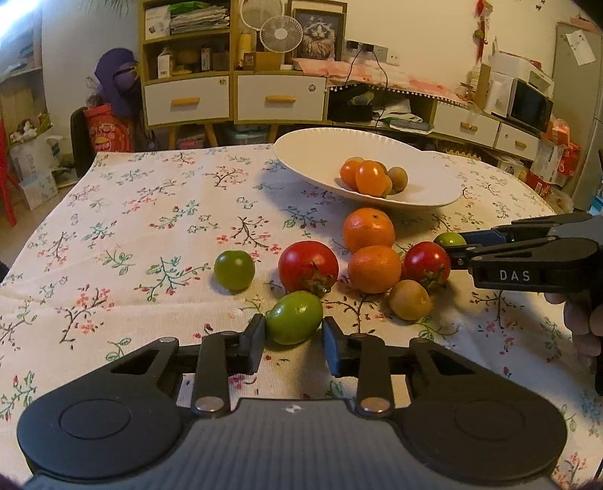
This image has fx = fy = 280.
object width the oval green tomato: 3.5 cm
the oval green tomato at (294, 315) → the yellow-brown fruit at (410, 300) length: 7.8 cm
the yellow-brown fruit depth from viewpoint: 16.8 cm
